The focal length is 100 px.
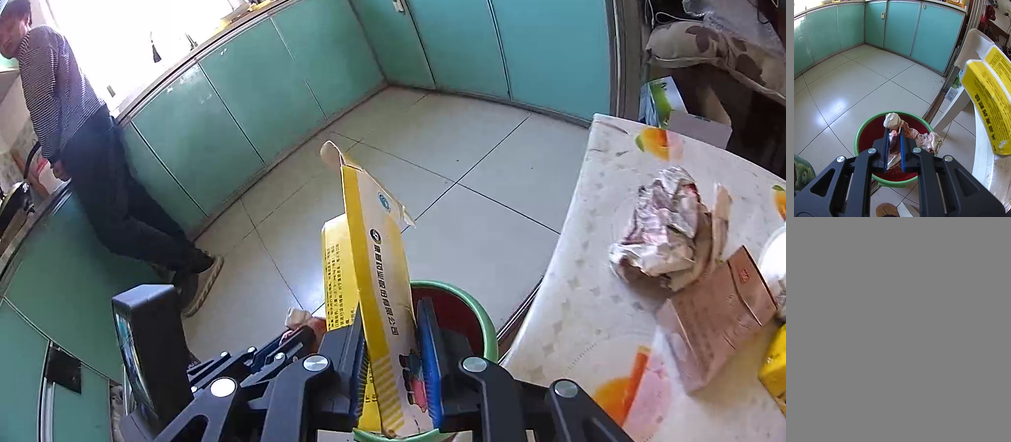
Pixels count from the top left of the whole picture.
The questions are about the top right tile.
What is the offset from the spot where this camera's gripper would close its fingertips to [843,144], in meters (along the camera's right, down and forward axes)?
(-0.310, 0.175, 0.338)

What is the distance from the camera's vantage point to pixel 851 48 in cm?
116.6

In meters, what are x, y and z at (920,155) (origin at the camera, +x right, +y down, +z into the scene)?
(0.014, 0.036, 0.072)

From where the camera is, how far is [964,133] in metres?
0.634

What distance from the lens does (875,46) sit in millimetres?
1250

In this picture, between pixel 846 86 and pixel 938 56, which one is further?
pixel 938 56

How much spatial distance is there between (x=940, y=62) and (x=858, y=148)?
40.52 inches

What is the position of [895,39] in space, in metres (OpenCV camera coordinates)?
(-0.068, -0.817, 1.014)

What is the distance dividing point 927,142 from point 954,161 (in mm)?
52

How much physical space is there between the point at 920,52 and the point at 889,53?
0.423 meters

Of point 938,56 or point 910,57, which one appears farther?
point 910,57

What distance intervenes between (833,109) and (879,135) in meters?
0.418

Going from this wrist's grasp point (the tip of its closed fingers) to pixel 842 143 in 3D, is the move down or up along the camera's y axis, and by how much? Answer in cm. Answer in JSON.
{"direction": "down", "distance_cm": 17.0}

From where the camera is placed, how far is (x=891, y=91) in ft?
2.500

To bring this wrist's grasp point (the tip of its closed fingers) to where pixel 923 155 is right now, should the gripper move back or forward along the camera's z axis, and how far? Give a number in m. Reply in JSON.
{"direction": "back", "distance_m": 0.060}

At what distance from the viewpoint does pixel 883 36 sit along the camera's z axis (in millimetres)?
1064

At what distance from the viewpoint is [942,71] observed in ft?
3.202

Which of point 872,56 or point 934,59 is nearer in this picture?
point 934,59

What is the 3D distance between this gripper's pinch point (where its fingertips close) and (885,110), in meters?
0.532

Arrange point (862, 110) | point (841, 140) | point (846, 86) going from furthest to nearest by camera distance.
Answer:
point (846, 86) → point (862, 110) → point (841, 140)

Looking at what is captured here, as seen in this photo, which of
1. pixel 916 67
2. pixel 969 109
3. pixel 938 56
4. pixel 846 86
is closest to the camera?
pixel 846 86

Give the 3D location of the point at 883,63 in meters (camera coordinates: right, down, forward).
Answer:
(-0.195, -0.473, 0.996)

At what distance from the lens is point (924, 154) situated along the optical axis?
0.073 meters

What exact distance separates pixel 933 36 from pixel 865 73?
29.31 inches

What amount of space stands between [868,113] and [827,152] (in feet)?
1.178

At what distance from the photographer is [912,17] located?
729 mm

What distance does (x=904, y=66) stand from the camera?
100.8 centimetres
